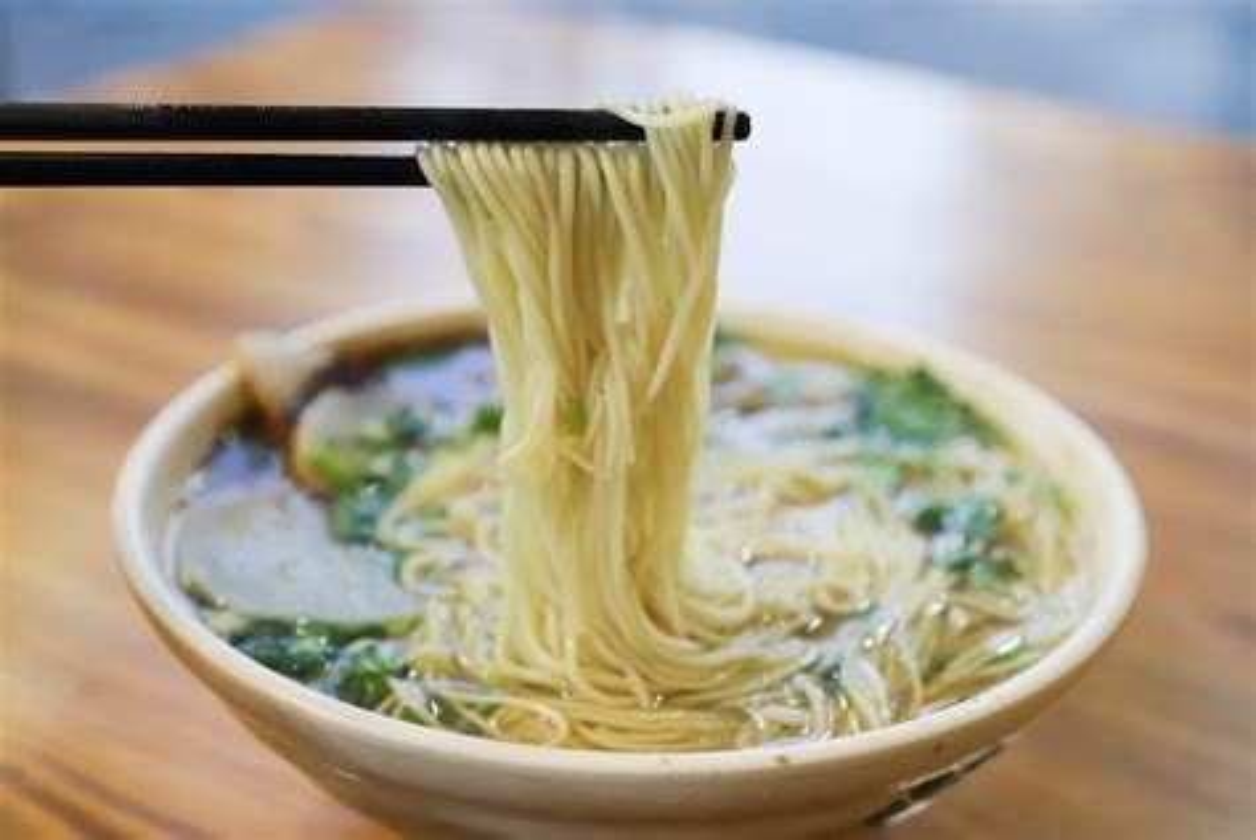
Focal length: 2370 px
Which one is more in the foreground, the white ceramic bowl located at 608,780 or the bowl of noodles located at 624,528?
The white ceramic bowl.
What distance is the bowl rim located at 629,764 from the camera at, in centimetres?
40.2 centimetres.
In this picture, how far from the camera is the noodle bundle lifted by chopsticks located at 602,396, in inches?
18.0 inches.
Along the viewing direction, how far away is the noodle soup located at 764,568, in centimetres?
50.6 centimetres.
